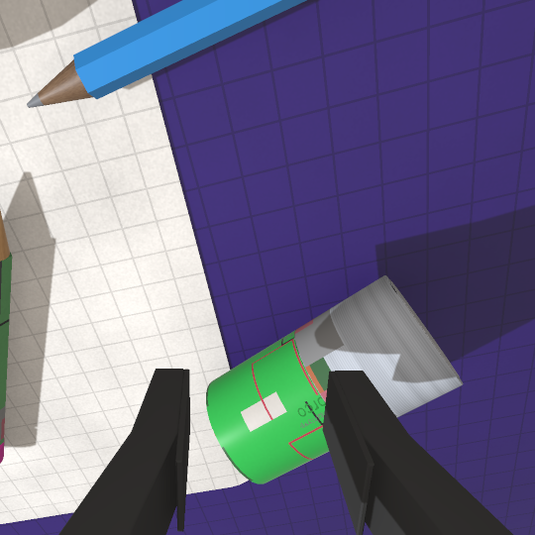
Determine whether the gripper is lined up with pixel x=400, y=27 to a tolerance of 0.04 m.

Nope

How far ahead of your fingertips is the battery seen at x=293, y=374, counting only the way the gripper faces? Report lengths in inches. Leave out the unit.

0.8

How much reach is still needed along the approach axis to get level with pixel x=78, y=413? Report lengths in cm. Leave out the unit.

4.9

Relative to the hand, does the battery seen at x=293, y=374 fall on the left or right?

right

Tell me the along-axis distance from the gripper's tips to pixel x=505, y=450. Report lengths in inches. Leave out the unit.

2.5

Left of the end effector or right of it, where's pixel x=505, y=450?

right

